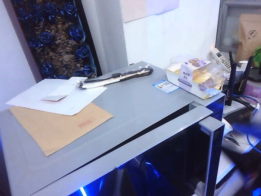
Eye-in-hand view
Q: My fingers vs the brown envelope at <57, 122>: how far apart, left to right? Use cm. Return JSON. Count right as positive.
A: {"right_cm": -16.4}
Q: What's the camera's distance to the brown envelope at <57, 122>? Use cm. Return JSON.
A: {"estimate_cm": 41.1}
